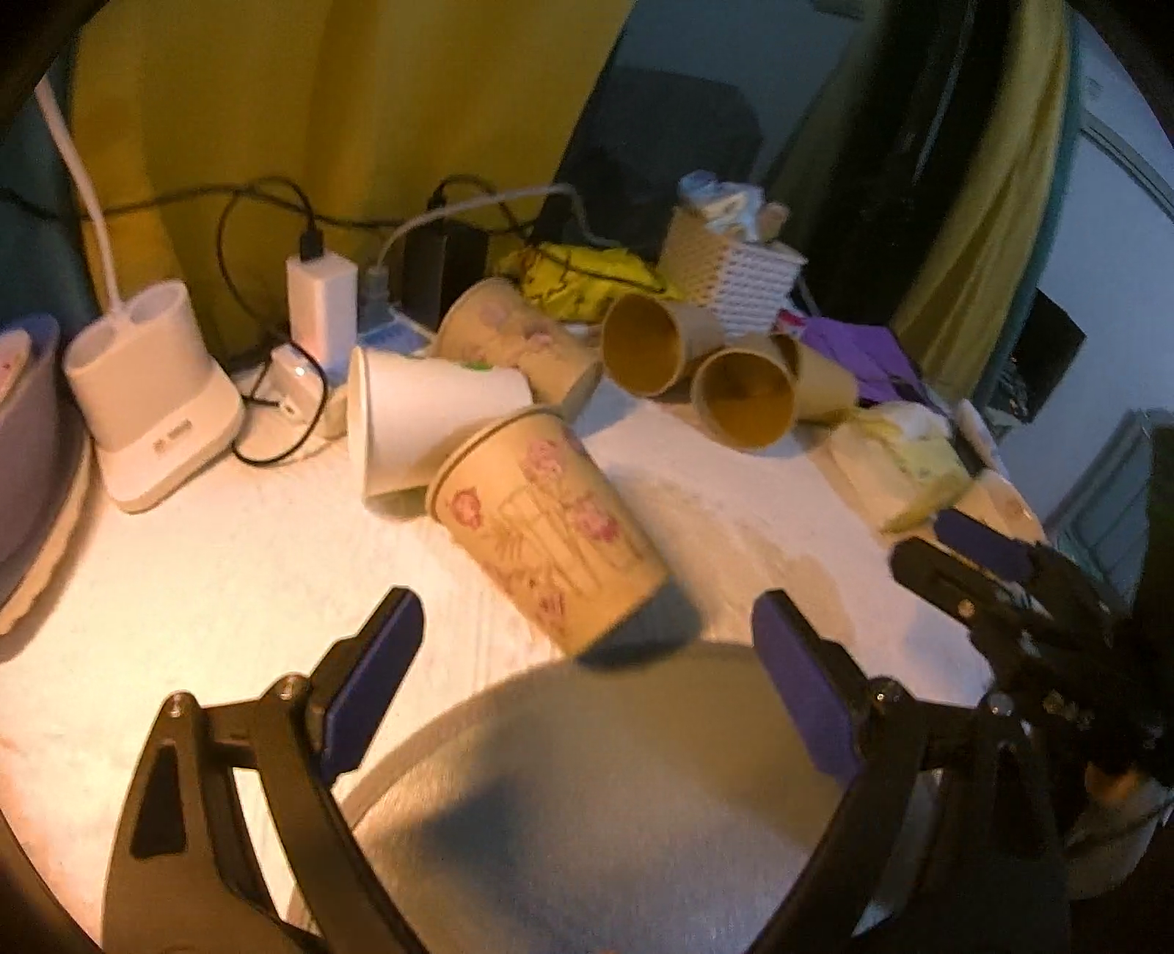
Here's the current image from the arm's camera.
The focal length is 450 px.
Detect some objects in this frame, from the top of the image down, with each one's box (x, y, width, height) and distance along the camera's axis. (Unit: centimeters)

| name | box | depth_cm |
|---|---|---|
| white woven basket | [658, 208, 148, 128] | 34.2 |
| black power adapter | [401, 219, 88, 112] | 23.9 |
| yellow plastic bag | [497, 243, 188, 81] | 30.2 |
| white power adapter | [286, 251, 72, 122] | 19.0 |
| brown paper cup | [433, 278, 169, 142] | 23.9 |
| brown paper cup | [601, 294, 123, 103] | 31.1 |
| brown paper cup | [691, 335, 105, 114] | 30.9 |
| brown paper cup | [771, 335, 87, 88] | 31.8 |
| white paper cup | [347, 348, 186, 150] | 17.3 |
| yellow tissue pack | [828, 403, 143, 131] | 26.7 |
| brown paper cup | [426, 407, 242, 248] | 15.9 |

